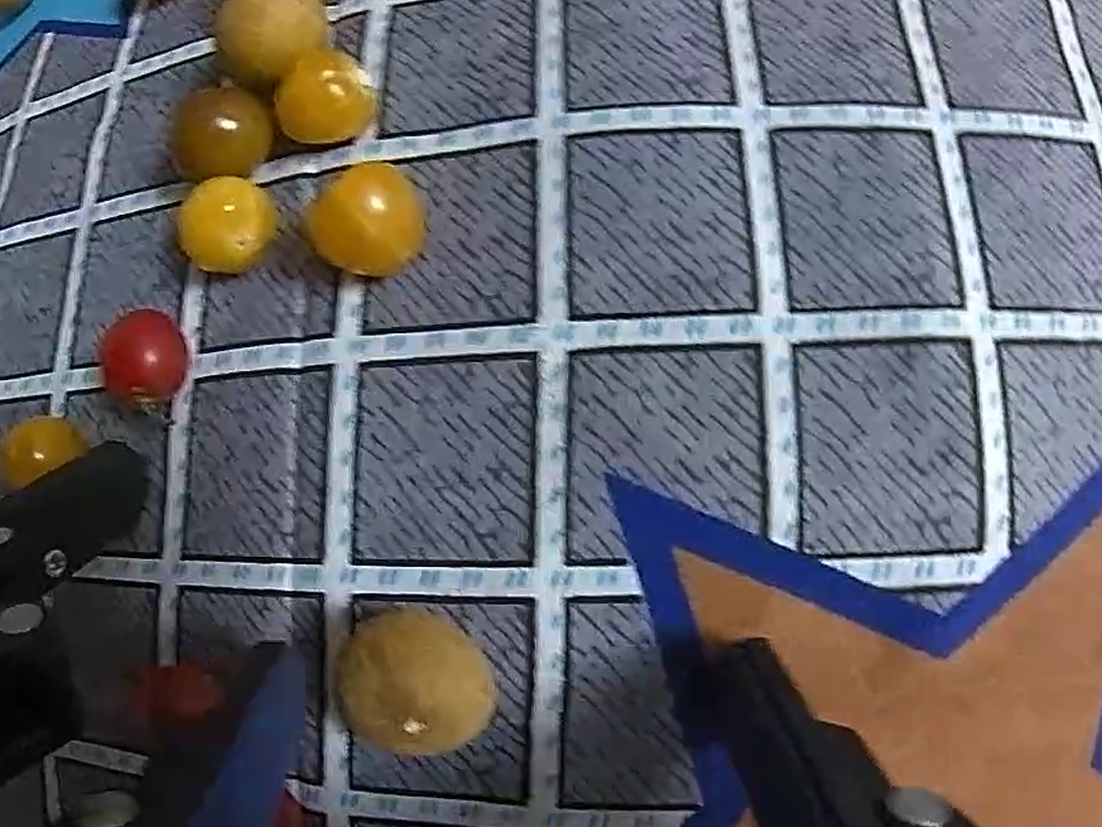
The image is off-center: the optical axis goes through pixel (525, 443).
Please provide the camera-relative position of the brown star as an (x, y, z) triple in metres, using the convention x right, y down, z forward. Answer: (0.074, 0.047, 0.112)
